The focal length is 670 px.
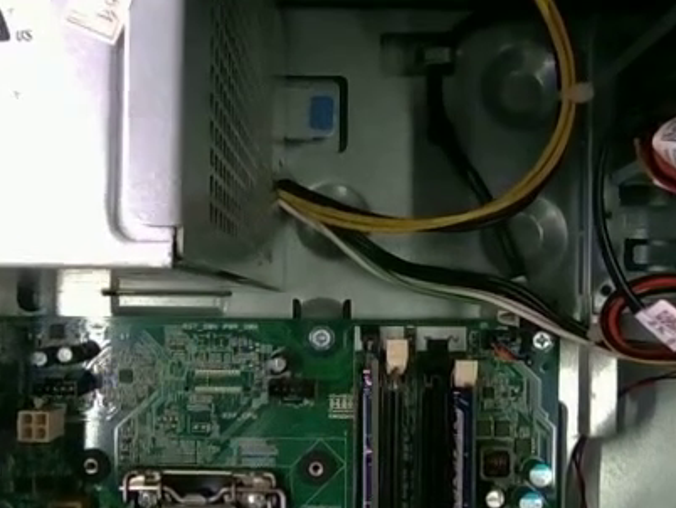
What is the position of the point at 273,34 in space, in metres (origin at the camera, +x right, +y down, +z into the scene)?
(-0.019, -0.063, 0.199)

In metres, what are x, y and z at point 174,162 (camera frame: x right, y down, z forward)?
(-0.019, -0.011, 0.080)

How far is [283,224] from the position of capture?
0.228m

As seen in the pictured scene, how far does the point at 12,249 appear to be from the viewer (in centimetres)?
7.9

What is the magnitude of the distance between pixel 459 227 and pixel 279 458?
9.4cm

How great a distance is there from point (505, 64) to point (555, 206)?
0.052 m

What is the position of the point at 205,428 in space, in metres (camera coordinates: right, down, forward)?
(-0.044, 0.058, 0.216)

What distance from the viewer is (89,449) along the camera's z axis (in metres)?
0.214

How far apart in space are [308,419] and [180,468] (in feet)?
0.148

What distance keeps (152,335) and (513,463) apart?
0.125 metres

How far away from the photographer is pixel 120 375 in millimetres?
217

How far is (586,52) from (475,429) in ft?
0.431

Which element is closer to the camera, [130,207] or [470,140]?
[130,207]

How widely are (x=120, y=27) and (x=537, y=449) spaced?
18.6cm

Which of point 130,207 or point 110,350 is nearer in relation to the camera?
point 130,207

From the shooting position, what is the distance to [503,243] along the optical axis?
22.8 cm

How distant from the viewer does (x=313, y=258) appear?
23.0cm

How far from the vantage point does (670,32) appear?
19.3 centimetres

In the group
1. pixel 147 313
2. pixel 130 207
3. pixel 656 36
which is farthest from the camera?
pixel 147 313

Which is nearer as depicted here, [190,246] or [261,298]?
[190,246]

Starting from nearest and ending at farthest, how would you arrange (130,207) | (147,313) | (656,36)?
(130,207), (656,36), (147,313)

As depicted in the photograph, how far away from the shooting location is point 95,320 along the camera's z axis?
220 mm

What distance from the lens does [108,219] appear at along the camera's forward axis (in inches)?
3.12
